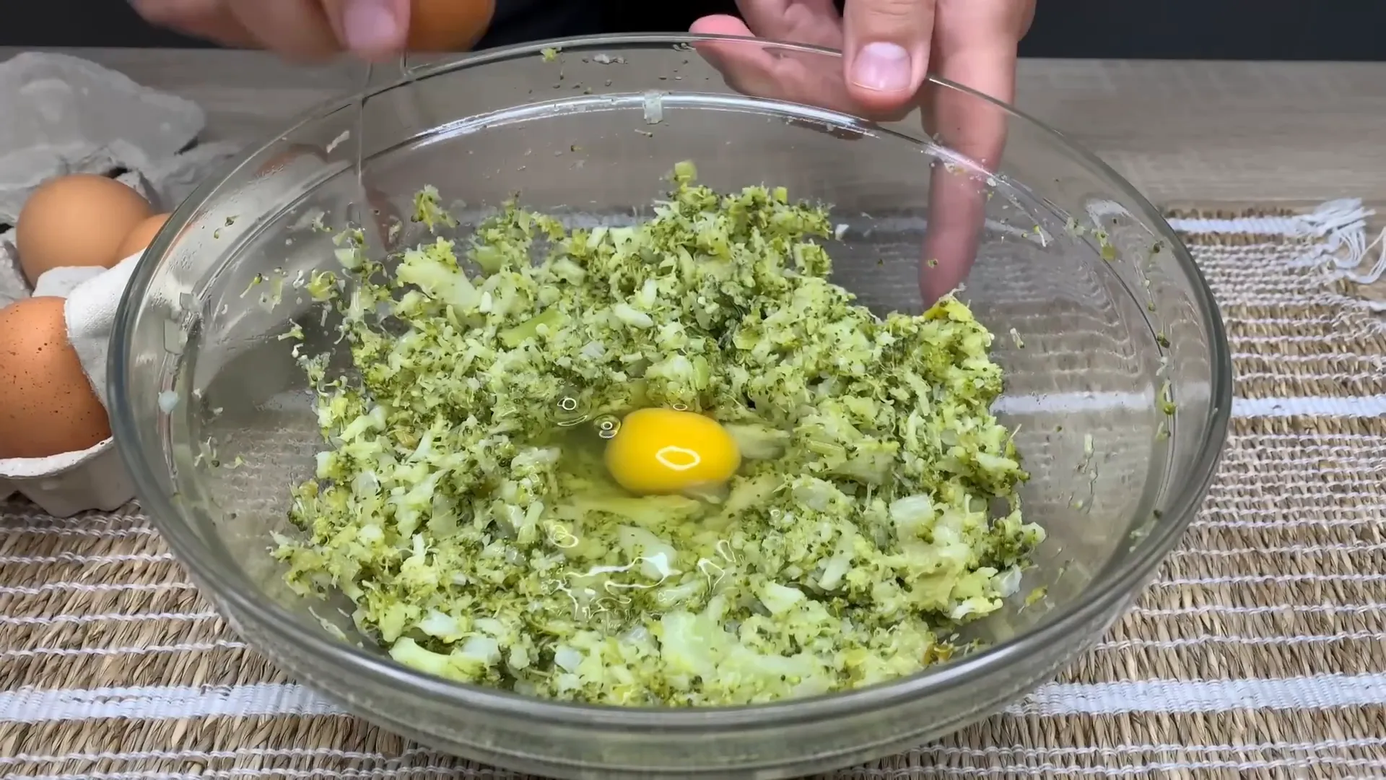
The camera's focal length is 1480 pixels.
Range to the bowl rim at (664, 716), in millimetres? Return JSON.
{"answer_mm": 308}
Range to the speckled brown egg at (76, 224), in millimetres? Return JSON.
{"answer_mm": 499}
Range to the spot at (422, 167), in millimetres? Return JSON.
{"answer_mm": 478}
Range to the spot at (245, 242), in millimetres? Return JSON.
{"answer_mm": 430}
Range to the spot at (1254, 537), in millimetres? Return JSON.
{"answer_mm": 443}
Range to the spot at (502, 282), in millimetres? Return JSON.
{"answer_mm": 465}
